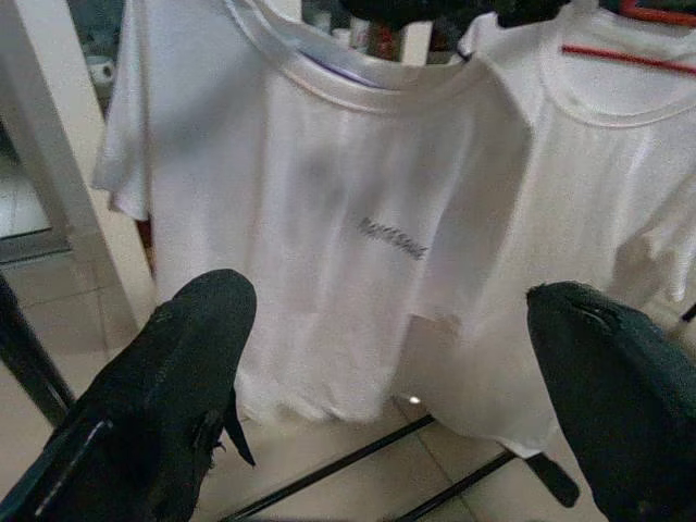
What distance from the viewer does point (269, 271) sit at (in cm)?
44.2

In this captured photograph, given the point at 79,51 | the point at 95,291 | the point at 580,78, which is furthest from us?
the point at 95,291

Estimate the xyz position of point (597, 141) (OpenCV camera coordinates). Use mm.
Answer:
(279, -137, 502)

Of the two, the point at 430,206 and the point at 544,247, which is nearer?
the point at 430,206

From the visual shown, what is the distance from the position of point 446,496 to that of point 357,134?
0.748m

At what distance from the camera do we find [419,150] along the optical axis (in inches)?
14.71

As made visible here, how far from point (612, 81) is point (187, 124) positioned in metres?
0.436

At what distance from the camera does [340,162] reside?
0.378 metres

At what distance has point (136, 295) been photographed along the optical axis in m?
0.929

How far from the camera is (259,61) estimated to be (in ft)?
1.078

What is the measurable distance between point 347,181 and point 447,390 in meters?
0.563

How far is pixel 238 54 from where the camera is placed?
32.8 cm

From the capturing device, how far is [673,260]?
1.799 ft

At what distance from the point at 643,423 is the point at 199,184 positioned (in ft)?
1.271

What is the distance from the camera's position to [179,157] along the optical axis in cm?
38.0

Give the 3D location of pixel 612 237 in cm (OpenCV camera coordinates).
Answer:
(34.3, -3.2, 58.1)

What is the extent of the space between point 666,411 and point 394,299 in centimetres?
41.4

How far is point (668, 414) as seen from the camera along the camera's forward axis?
6.2 centimetres

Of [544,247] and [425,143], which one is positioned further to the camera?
[544,247]

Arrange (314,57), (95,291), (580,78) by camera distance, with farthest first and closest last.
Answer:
(95,291)
(580,78)
(314,57)

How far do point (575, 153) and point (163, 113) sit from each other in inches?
17.34

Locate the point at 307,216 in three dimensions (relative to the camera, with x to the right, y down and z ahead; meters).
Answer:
(-0.043, -0.041, 0.411)
